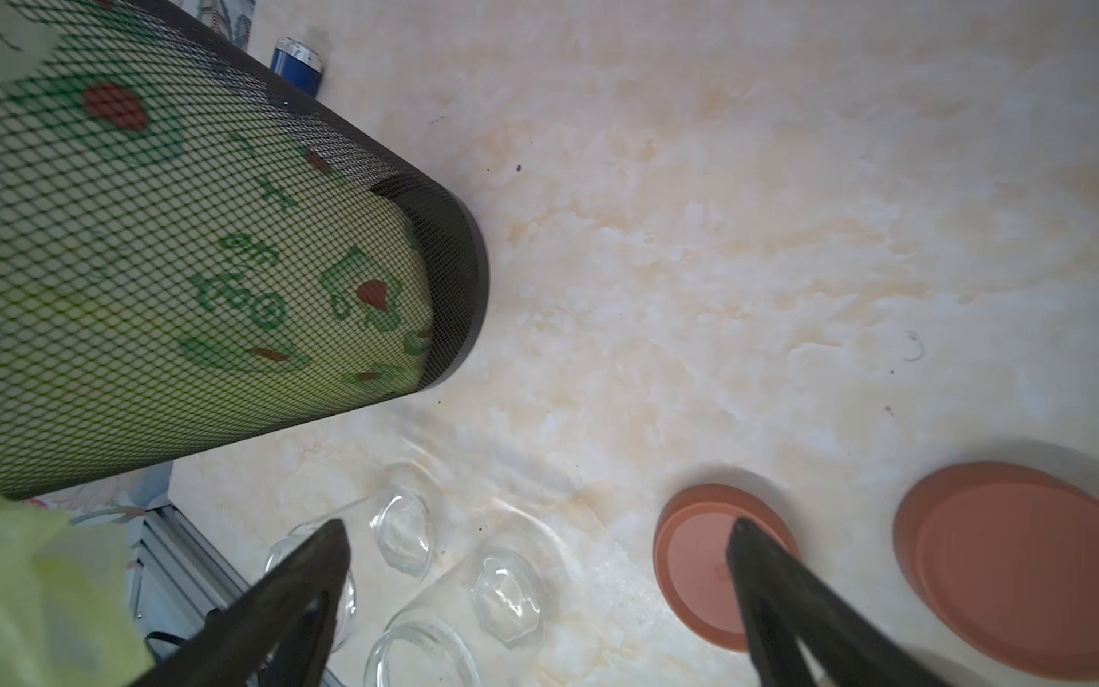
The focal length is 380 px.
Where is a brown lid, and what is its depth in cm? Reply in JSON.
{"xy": [700, 513], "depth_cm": 23.1}
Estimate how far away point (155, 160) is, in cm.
13.5
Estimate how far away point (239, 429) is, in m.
0.19
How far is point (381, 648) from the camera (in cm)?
23.1
